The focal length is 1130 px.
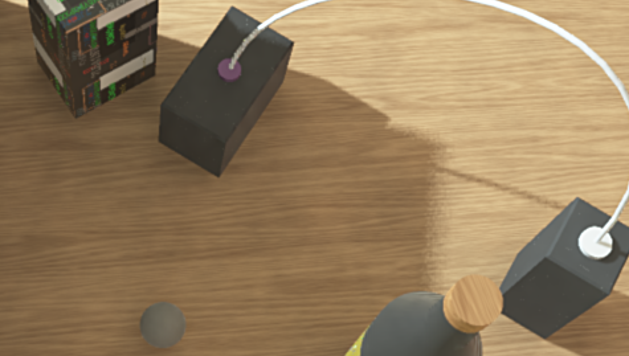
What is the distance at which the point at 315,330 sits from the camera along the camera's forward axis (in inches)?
36.61

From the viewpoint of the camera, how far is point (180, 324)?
88.3 centimetres

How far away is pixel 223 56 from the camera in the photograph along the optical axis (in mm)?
923

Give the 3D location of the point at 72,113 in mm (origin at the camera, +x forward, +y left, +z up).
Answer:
(964, 207, 55)

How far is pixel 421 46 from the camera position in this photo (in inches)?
41.13

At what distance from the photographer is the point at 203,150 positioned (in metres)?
0.93

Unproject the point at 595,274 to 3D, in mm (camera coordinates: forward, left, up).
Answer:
(831, -205, -71)

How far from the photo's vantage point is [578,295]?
856mm

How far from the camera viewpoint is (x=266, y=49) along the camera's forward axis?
3.055ft

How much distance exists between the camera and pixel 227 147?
2.995 ft

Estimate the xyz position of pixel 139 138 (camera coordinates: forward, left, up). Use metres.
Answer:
(0.969, 0.150, 0.034)

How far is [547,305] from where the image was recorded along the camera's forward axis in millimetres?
897
